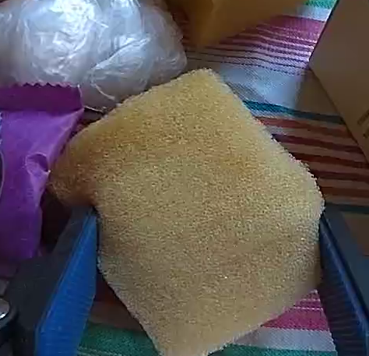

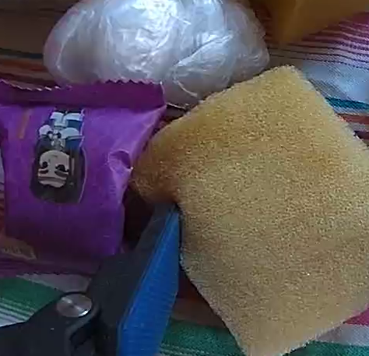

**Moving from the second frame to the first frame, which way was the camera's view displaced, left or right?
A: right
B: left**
A

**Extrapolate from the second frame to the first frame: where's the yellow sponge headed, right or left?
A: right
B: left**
B

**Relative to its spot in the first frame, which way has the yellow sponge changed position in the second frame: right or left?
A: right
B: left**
A

